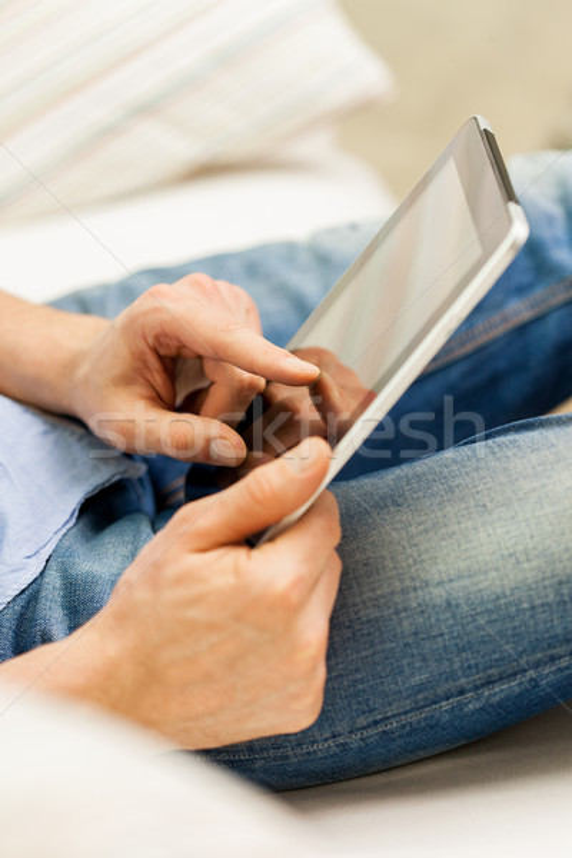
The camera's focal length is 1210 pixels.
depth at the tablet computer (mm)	514
